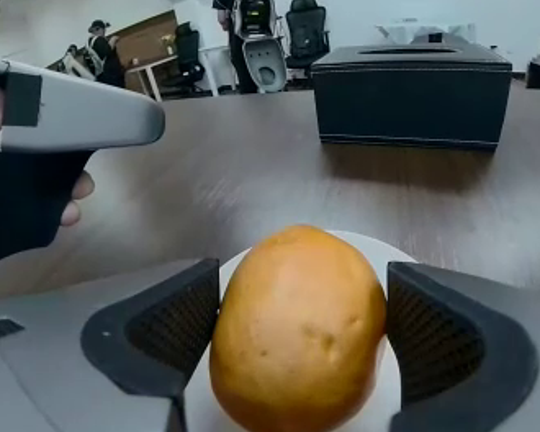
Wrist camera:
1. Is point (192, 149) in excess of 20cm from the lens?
Yes
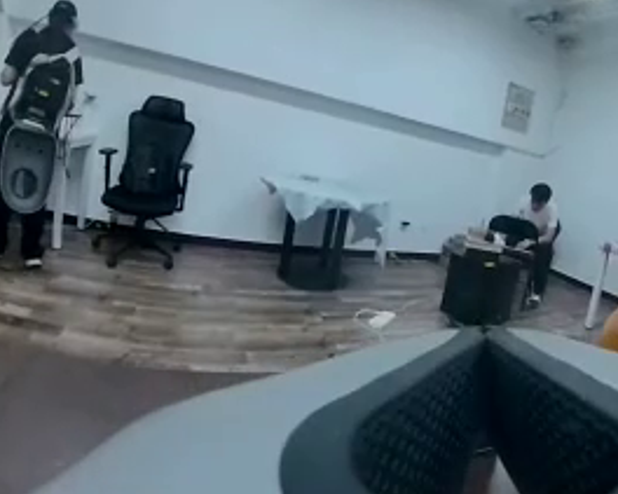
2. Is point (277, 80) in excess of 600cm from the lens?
No
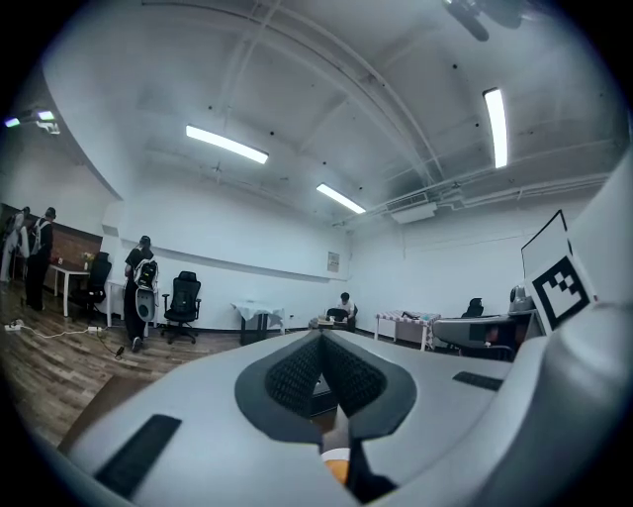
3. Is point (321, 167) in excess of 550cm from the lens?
No
